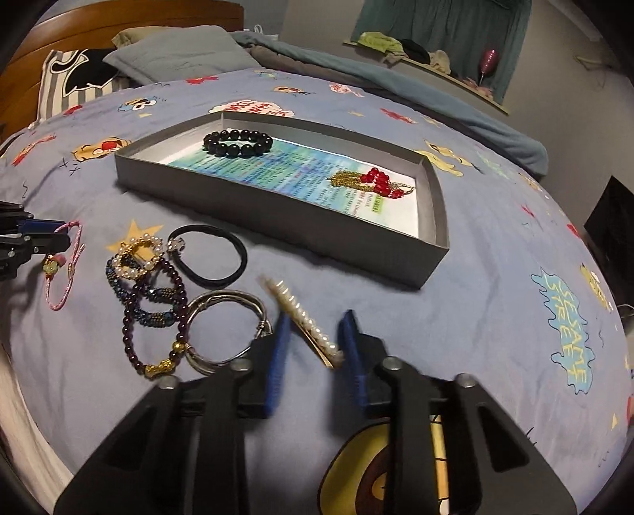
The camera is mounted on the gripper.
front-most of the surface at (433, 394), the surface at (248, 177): the surface at (433, 394)
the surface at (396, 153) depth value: 0.27 metres
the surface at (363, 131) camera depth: 0.41 metres
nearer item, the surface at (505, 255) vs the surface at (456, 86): the surface at (505, 255)
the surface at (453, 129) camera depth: 0.83 metres
